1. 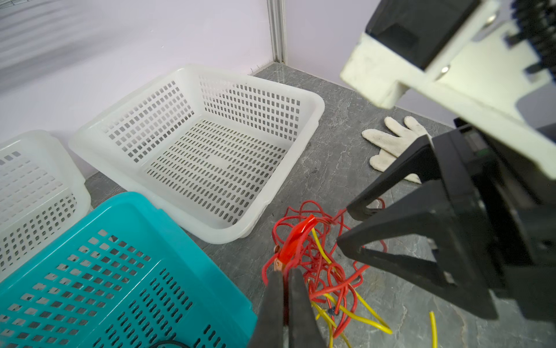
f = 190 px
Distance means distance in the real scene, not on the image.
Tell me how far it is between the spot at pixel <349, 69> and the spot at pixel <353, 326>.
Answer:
25.8 centimeters
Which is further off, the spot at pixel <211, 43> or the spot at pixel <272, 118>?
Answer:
the spot at pixel <211, 43>
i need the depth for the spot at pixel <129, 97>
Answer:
36.7 centimeters
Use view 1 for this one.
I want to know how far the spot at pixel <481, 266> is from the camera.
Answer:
8.2 centimeters
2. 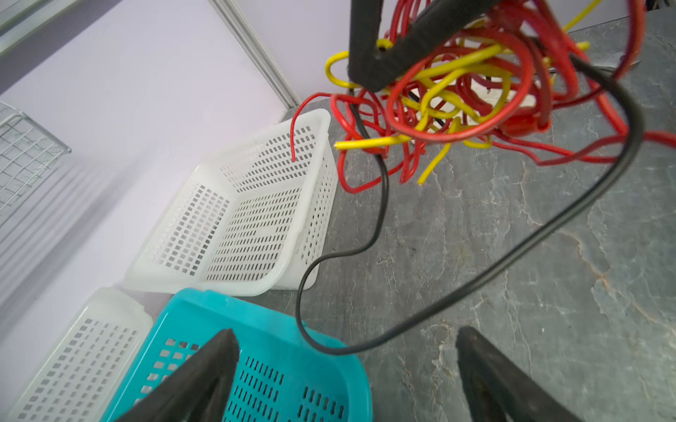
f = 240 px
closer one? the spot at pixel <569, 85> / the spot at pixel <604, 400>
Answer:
the spot at pixel <569, 85>
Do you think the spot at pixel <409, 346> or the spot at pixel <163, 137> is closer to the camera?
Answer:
the spot at pixel <409, 346>
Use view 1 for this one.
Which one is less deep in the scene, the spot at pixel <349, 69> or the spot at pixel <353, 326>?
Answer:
the spot at pixel <349, 69>
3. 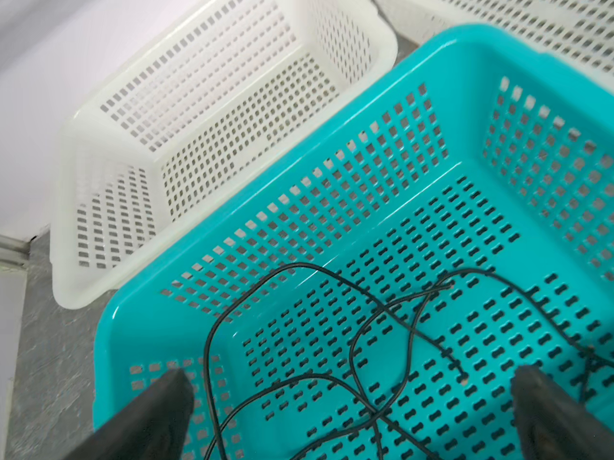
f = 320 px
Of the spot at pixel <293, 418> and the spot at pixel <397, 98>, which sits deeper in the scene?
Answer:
the spot at pixel <293, 418>
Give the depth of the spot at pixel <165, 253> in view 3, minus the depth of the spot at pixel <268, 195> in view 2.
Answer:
-22.8 centimeters
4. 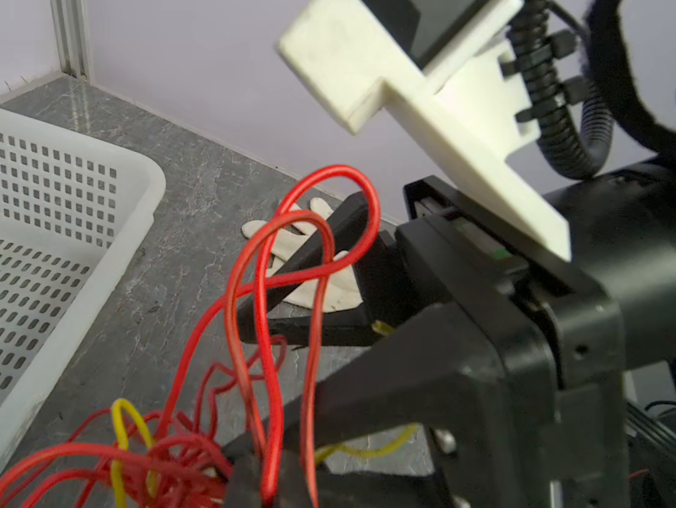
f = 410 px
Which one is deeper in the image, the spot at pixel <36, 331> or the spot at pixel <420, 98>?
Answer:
the spot at pixel <36, 331>
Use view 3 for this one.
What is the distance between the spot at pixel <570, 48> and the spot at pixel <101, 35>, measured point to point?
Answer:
50.8 centimeters
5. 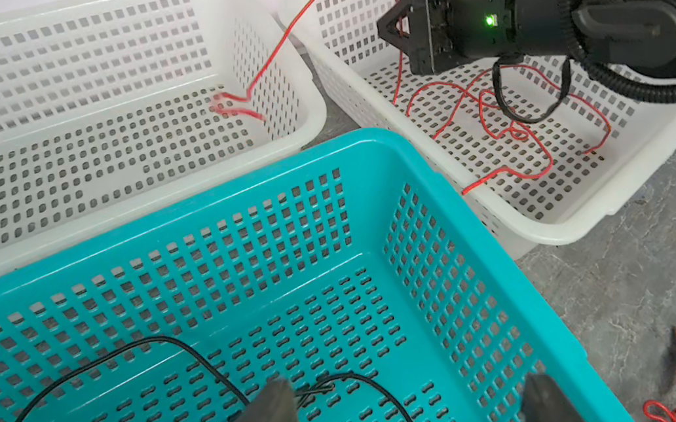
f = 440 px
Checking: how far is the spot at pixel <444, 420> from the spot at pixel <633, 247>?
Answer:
23.1 centimeters
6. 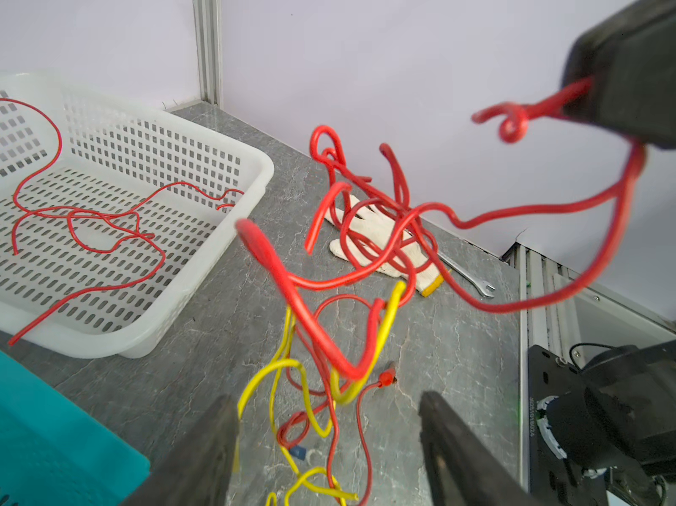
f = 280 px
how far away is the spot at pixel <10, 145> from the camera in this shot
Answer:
32.7 centimeters
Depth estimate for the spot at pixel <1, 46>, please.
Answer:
33.7 centimeters
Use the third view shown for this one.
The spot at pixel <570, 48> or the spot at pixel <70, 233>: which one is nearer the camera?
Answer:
the spot at pixel <570, 48>
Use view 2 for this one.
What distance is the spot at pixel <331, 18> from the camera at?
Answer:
51.7 centimeters
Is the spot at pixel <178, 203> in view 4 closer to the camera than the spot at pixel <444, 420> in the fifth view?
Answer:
no
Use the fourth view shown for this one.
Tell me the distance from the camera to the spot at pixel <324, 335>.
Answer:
19.2 centimeters
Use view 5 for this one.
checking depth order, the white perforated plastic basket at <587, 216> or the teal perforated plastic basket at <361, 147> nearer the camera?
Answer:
the white perforated plastic basket
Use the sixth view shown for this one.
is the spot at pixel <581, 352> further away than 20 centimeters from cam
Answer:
yes
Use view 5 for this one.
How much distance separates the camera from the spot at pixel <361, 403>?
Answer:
32.6 centimeters
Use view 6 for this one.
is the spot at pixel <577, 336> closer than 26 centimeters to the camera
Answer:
no
